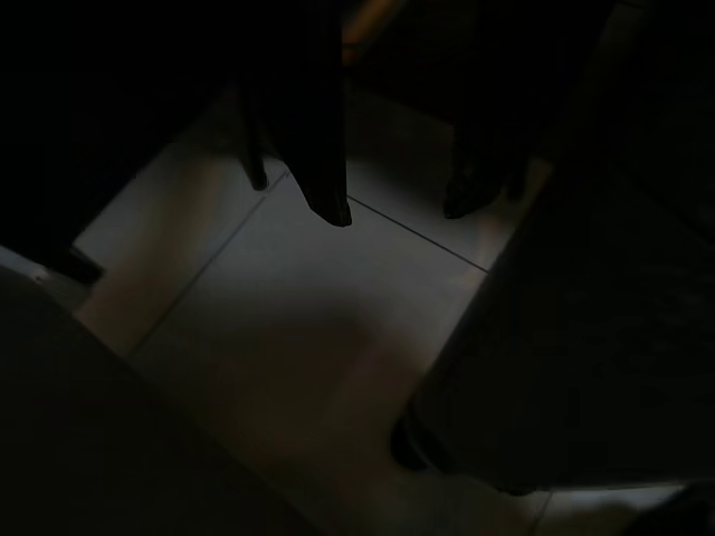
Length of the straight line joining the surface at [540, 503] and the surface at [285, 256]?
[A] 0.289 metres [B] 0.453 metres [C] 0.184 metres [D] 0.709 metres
B
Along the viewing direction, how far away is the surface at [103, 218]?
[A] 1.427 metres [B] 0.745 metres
B
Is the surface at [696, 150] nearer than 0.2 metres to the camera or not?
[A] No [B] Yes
B
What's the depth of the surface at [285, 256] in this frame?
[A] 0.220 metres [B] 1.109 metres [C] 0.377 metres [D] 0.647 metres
D
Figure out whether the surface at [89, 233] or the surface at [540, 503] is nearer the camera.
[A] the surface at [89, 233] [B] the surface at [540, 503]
B
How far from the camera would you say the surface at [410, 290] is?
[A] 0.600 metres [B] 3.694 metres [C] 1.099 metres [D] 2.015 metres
A
